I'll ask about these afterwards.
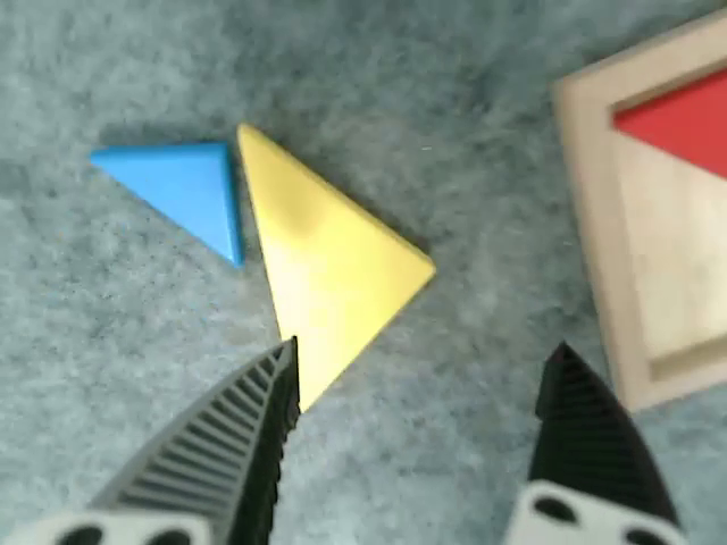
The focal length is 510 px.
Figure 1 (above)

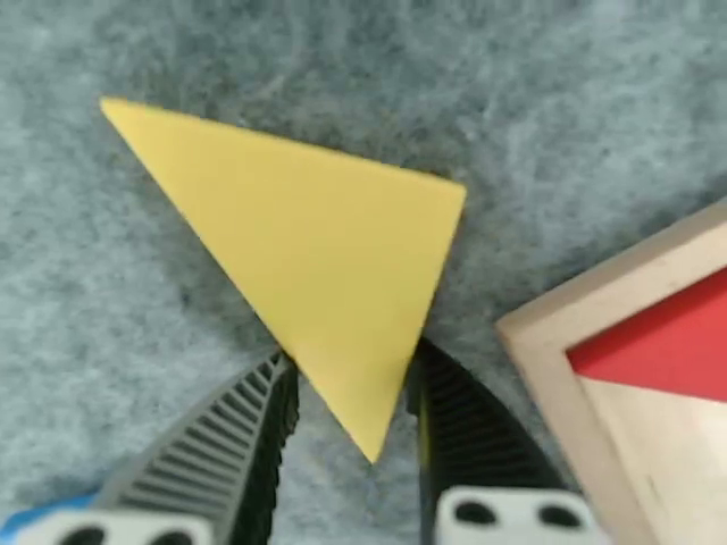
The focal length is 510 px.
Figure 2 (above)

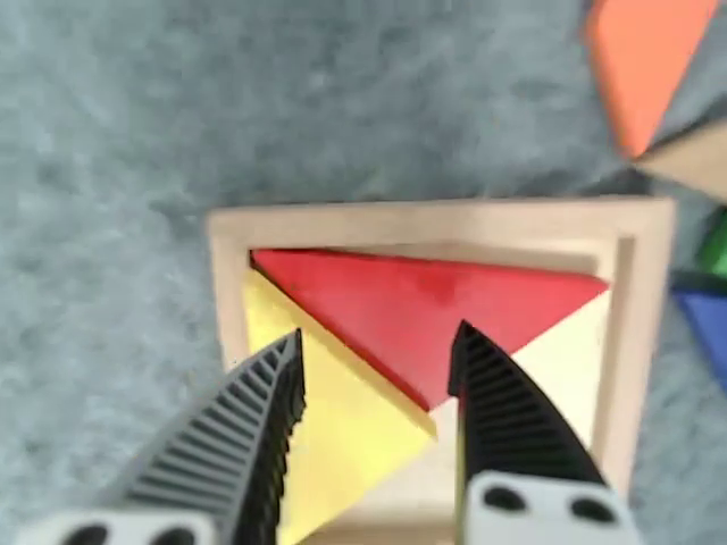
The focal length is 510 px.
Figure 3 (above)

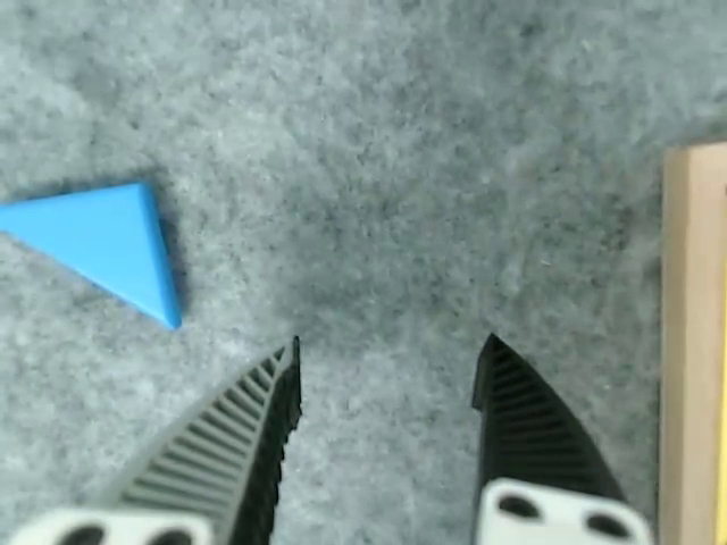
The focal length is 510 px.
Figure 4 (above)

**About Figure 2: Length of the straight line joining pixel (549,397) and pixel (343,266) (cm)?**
Approx. 5.8 cm

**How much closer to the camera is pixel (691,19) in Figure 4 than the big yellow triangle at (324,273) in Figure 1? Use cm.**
4.1 cm

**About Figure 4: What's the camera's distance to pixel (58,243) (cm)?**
Approx. 11.2 cm

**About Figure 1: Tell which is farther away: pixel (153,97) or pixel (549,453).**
Pixel (153,97)

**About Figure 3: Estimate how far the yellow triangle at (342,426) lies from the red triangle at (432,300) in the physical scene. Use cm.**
Approx. 4.9 cm

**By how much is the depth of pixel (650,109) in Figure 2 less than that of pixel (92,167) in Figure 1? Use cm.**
2.9 cm

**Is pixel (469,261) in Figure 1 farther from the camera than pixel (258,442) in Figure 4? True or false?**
True

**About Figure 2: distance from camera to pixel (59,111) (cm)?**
Approx. 11.1 cm

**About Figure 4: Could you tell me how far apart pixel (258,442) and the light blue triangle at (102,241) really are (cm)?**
Approx. 5.7 cm

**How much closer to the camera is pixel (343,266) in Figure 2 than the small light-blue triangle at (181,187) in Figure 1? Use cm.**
2.6 cm

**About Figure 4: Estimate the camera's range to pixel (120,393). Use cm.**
Approx. 12.6 cm

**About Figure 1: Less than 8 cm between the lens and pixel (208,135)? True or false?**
False

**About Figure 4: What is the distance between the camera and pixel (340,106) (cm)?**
Approx. 11.2 cm

